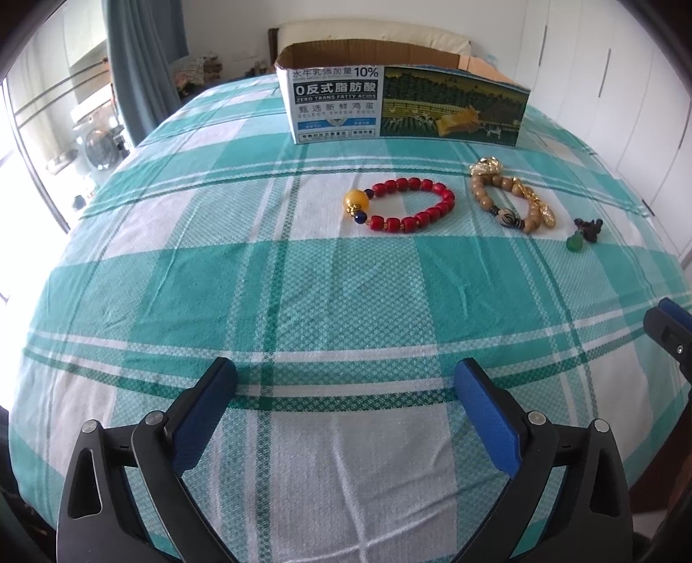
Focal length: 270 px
Question: Tell me the distance from the camera to point (467, 435).
Options: 43 millimetres | 93 millimetres | 63 millimetres | 137 millimetres
Answer: 93 millimetres

Question: What's farther from the viewpoint: the cardboard box @ (406, 103) or point (197, 457)?
Options: the cardboard box @ (406, 103) | point (197, 457)
Answer: the cardboard box @ (406, 103)

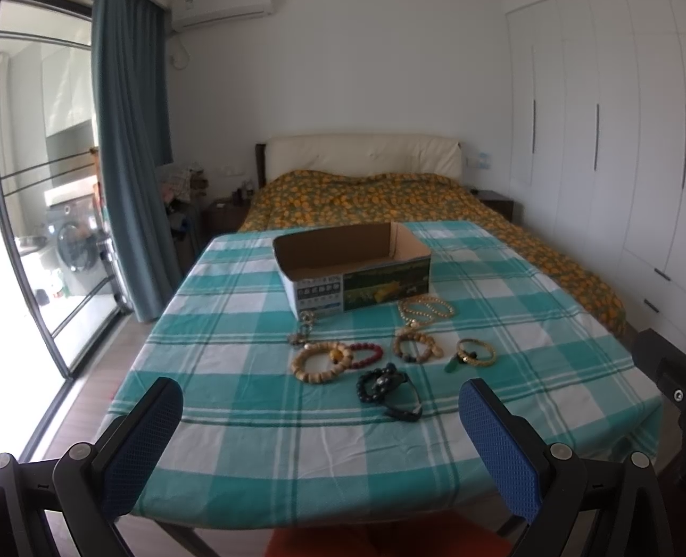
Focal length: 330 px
Question: Tell me the distance from the camera to point (129, 142).
Options: 6581 millimetres | 4066 millimetres | 1552 millimetres | 2512 millimetres
Answer: 1552 millimetres

Question: What's farther from the viewpoint: point (449, 307) or point (229, 517)?
Options: point (449, 307) | point (229, 517)
Answer: point (449, 307)

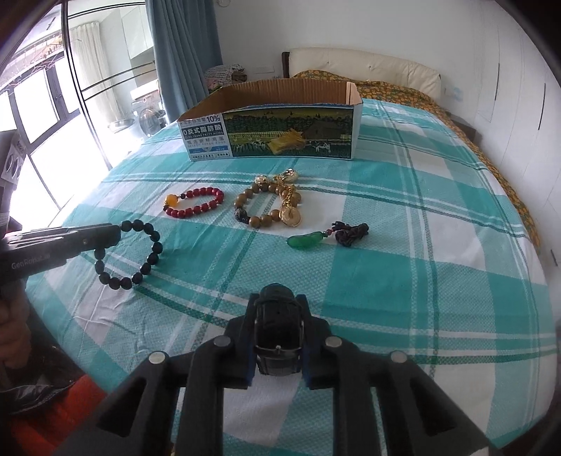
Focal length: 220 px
Question: Tell me the distance from the camera to point (218, 226).
Options: 102 millimetres | 21 millimetres | 47 millimetres | 224 millimetres
Answer: 224 millimetres

Question: What's farther from the viewpoint: the black wristwatch @ (278, 337) or the green pendant @ (304, 241)?
Options: the black wristwatch | the green pendant
Answer: the green pendant

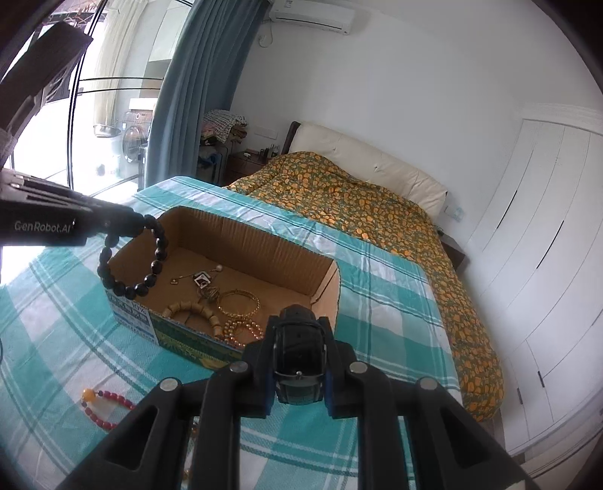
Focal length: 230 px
Question: Tell me the distance from the camera to the black wristwatch @ (300, 354).
Options: 25 millimetres | 14 millimetres | 88 millimetres | 47 millimetres
Answer: 88 millimetres

Question: What's farther from the viewpoint: point (124, 126) or point (124, 201)?
Options: point (124, 126) | point (124, 201)
Answer: point (124, 126)

